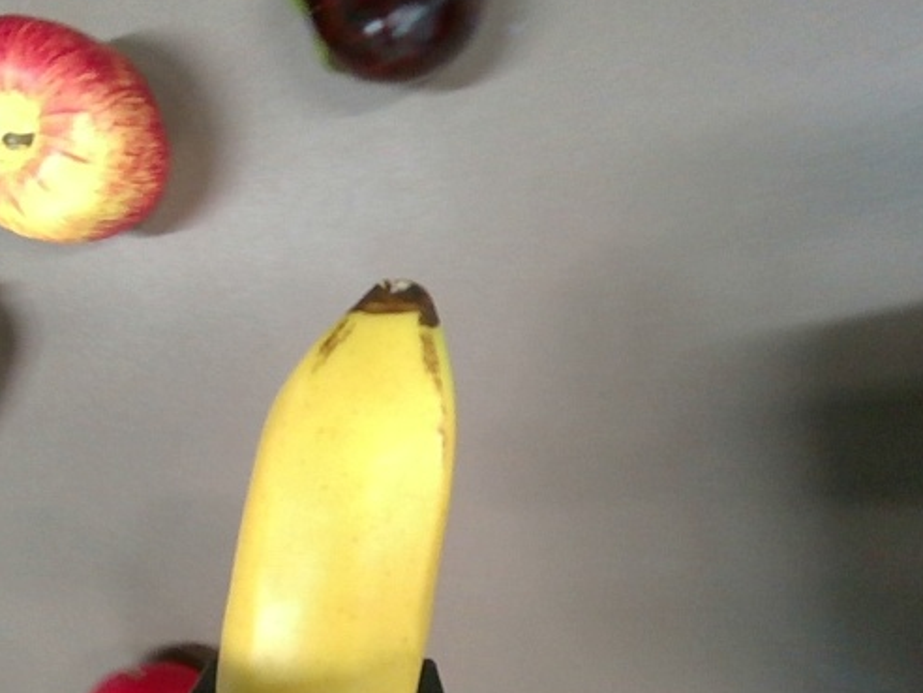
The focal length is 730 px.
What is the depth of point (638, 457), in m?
0.286
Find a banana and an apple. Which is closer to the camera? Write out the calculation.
Banana: at (348, 502), depth: about 12.1 cm
Apple: at (51, 132), depth: about 23.5 cm
Compare the depths: 12.1 < 23.5
Answer: banana
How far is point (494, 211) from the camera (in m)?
0.270
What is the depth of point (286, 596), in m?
0.123
